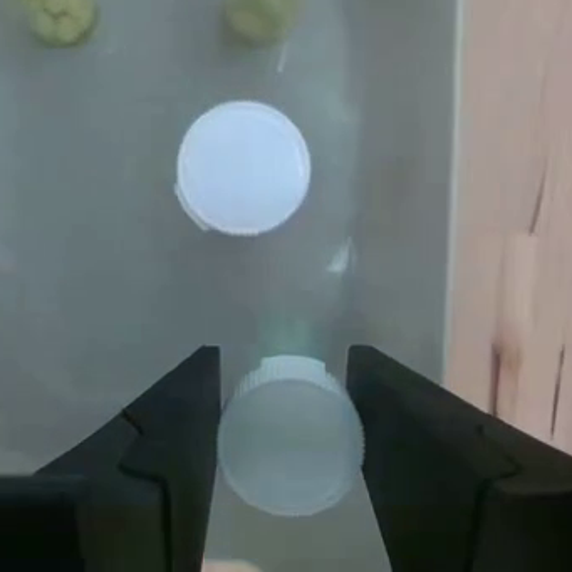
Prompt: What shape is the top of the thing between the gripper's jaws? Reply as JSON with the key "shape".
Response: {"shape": "round"}

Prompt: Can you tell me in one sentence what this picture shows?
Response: Seen from above, a black gripper has its jaws on either side of an object with a round, pale lid, with another white-lidded object and two yellow-green lumps further up on a greyish tray-like surface.

Prompt: How far away is the white-capped pill bottle at x=286, y=447 from the hand's fingertips, in centimeters?
Response: 2.1

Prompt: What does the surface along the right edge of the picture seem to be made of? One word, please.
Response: Wood

